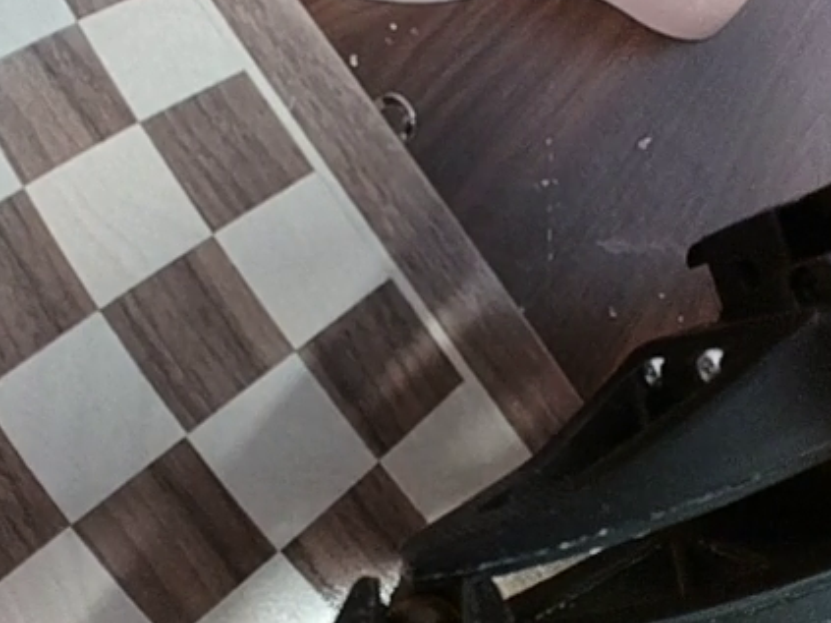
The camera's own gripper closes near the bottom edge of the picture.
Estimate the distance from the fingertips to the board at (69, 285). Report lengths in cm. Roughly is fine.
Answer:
Distance is 9 centimeters.
